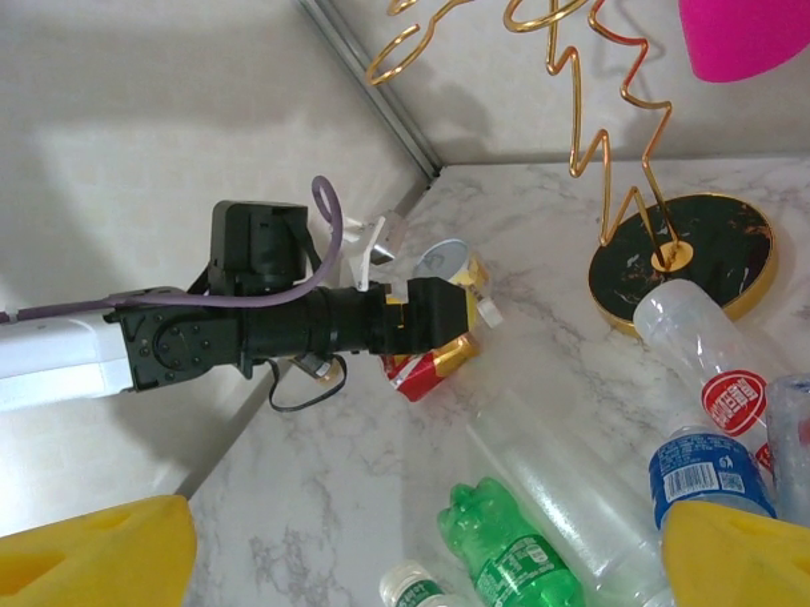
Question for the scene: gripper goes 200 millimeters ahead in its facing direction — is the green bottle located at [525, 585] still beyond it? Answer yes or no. no
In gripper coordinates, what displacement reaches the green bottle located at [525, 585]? right: 60 millimeters, down: 214 millimeters and forward: 160 millimeters
